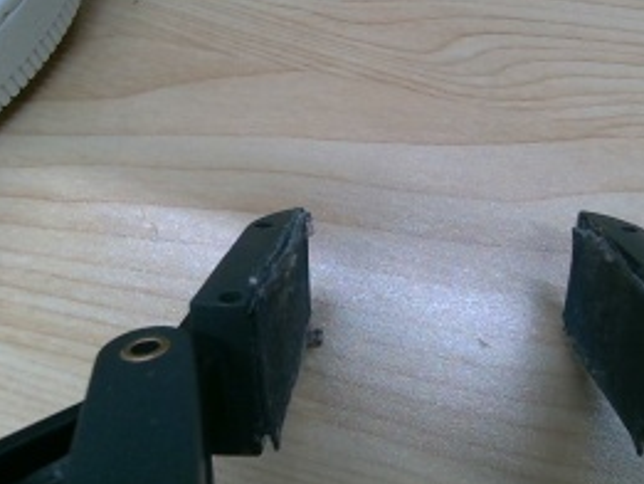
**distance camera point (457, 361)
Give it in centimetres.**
About 10.2 centimetres.

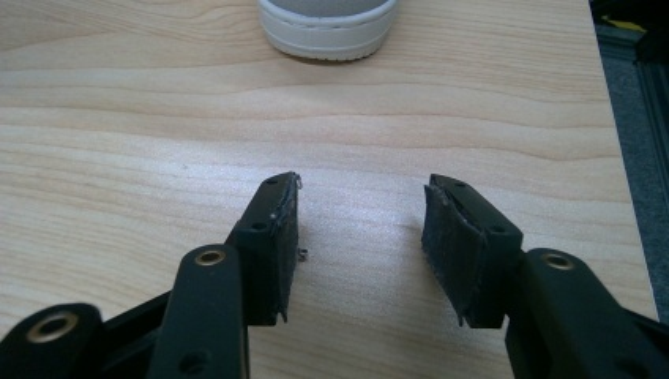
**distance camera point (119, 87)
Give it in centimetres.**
About 14.0 centimetres.

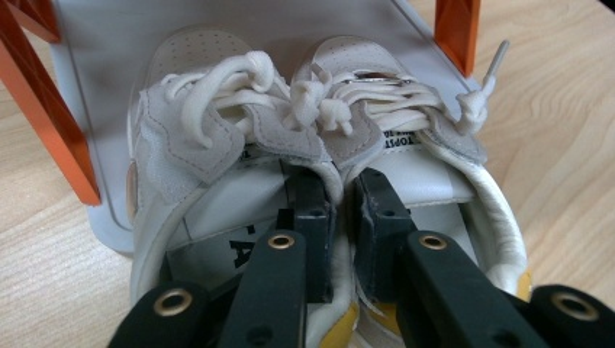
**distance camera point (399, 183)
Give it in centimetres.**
About 10.6 centimetres.

